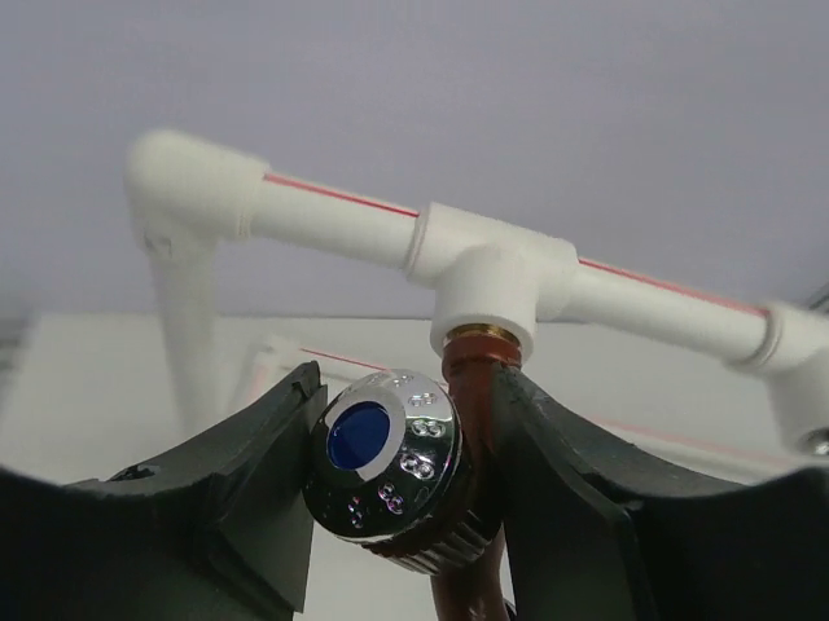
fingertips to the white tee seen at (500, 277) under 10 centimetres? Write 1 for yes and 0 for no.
1

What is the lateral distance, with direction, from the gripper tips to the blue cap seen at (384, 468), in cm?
left 0.5 centimetres

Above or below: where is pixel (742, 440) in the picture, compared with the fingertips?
below

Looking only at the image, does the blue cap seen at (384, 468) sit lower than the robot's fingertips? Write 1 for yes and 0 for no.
1

